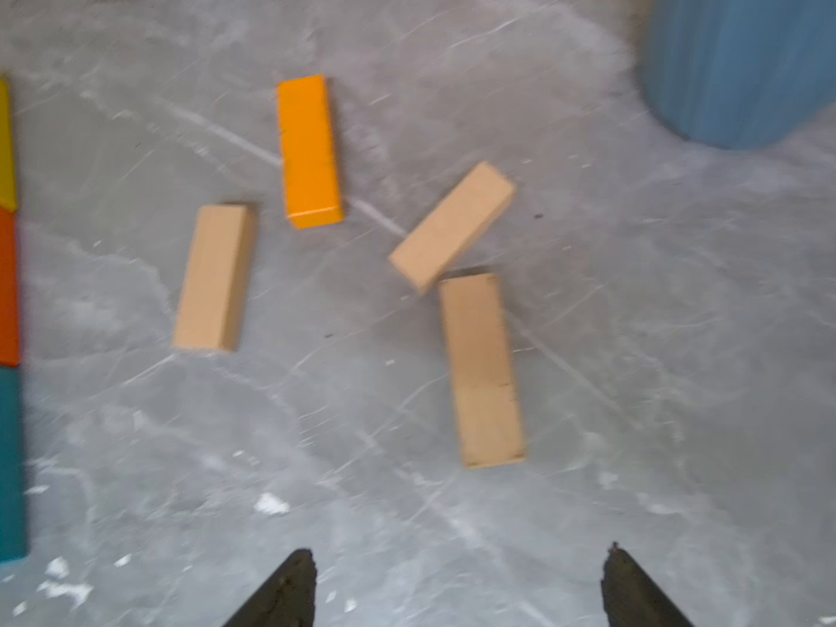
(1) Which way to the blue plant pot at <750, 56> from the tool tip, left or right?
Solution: Right, no doubt.
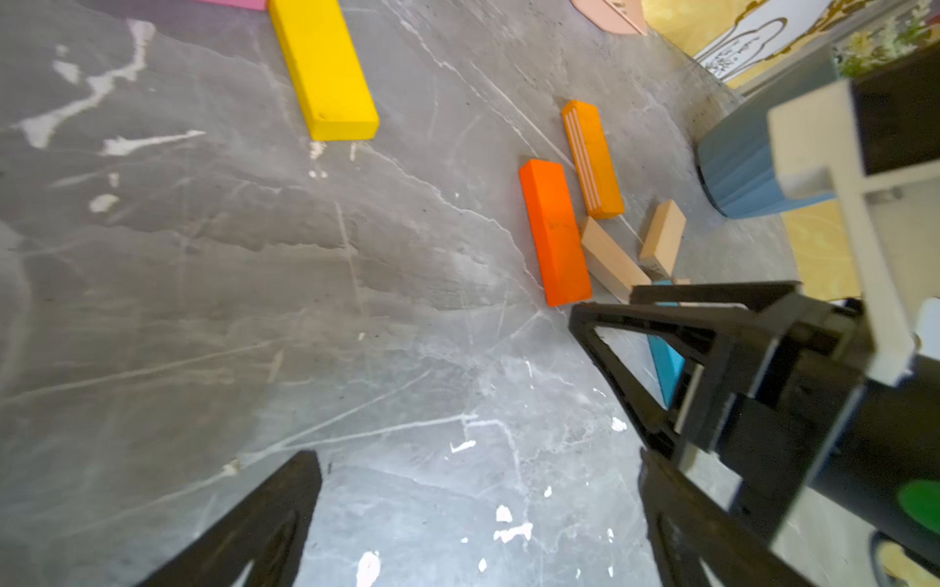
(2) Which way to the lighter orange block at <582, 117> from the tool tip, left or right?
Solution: Right, no doubt.
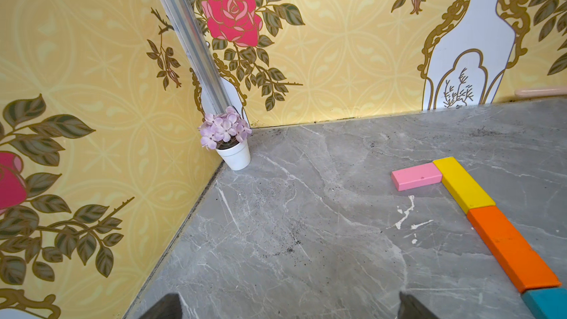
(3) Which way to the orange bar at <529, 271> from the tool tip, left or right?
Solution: Right, no doubt.
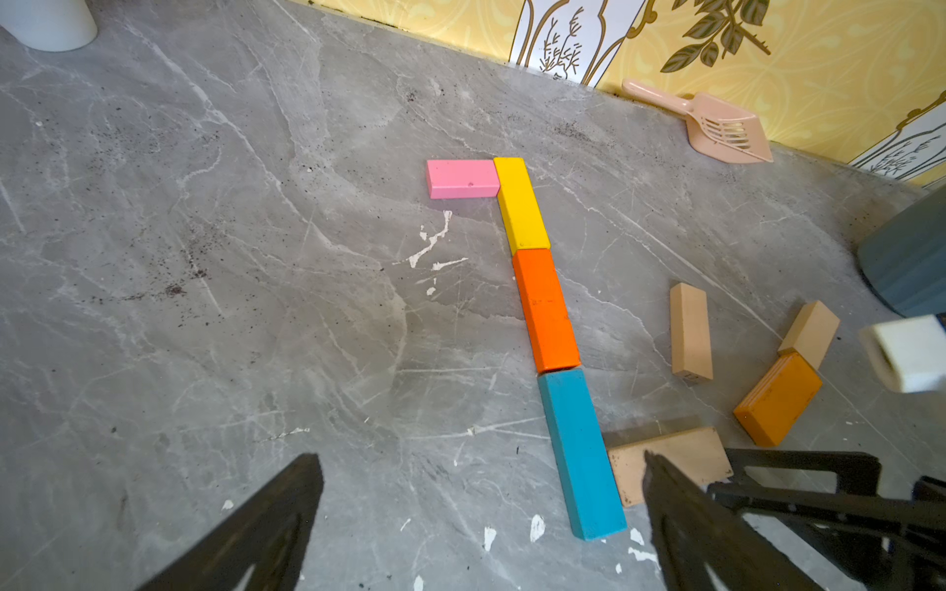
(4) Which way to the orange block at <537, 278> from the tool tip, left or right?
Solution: Right, no doubt.
